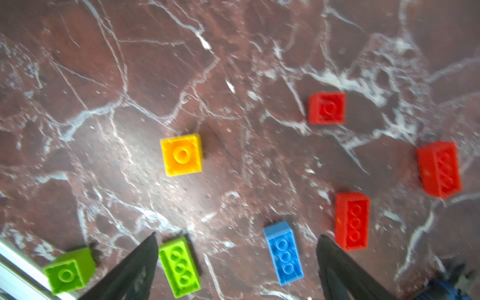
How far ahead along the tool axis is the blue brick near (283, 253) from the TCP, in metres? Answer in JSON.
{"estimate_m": 0.069}
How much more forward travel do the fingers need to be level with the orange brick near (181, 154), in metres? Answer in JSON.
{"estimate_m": 0.078}
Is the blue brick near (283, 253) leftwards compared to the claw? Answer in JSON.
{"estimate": false}
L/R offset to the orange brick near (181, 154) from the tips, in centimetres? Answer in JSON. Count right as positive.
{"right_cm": -5.4}
